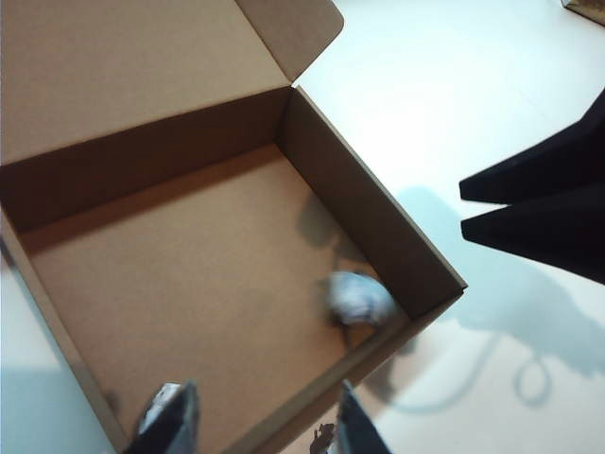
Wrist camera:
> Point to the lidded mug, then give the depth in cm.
Not in frame
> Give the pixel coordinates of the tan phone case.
Tan phone case not found
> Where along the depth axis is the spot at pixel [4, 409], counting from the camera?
21.6cm
